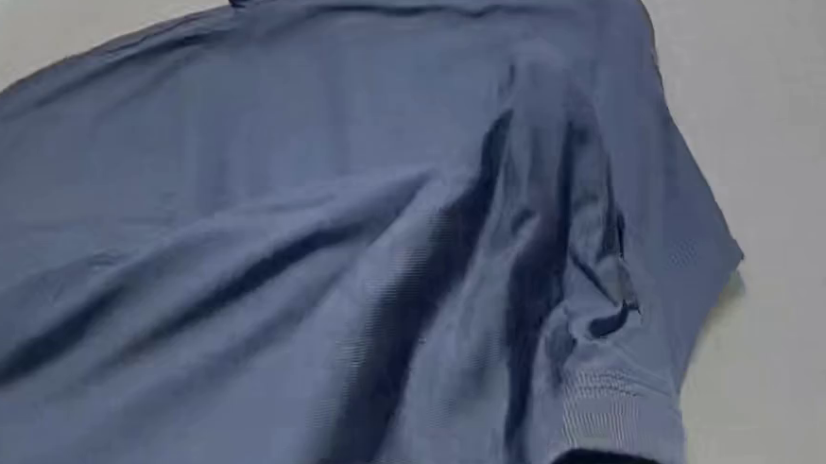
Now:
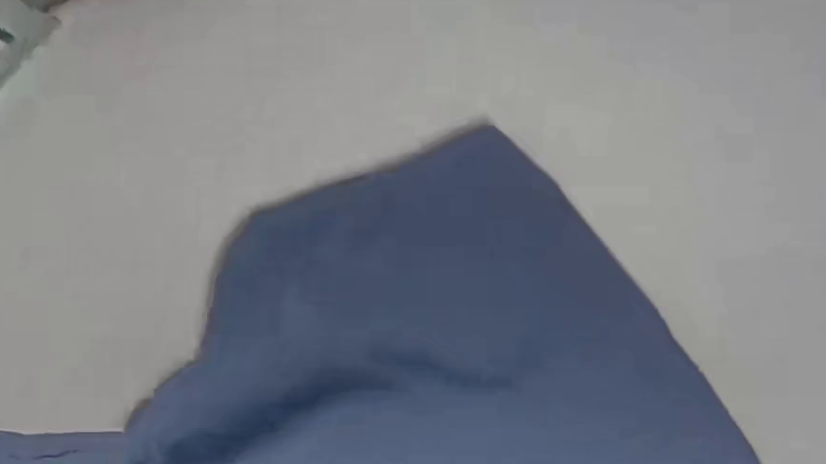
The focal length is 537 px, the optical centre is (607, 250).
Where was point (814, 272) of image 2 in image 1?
out of view
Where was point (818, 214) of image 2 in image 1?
out of view
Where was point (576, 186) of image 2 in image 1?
out of view
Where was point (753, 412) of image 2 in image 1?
out of view
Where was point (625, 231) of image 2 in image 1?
out of view
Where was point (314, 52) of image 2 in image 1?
out of view
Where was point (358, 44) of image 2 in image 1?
out of view
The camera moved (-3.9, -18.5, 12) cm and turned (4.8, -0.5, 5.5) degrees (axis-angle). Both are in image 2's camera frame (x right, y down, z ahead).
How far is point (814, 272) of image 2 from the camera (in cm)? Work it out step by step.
Same point in image 1: out of view, so can't triangulate
Depth by eye: about 20.1 cm
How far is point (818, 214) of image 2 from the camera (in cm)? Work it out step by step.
Same point in image 1: out of view, so can't triangulate
Depth by eye: about 22.0 cm
